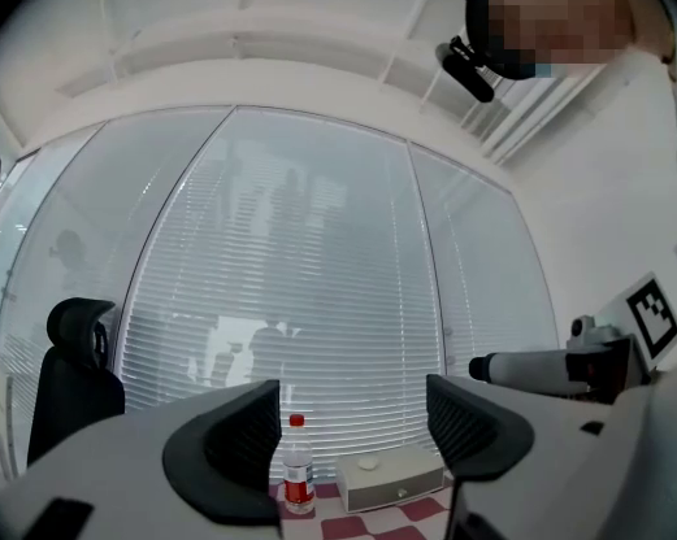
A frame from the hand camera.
From where the picture was taken, pixel <494, 313> is about 0.746 metres away.
Pixel <390, 319> appears at a camera distance of 0.626 metres.
Of pixel <277, 169> and pixel <430, 204>, nearest the camera position is pixel <277, 169>.
The range from the camera to pixel <395, 382> is 0.541 metres.
The direct distance between pixel <494, 313> and pixel <415, 130> works out to 1.365 metres.
Along the camera's viewing axis, pixel <212, 269> is 0.560 metres out.
Pixel <415, 130> is at a depth of 1.255 metres.
The straight-line distance between pixel <395, 382> and pixel <390, 319> is 0.206 metres.
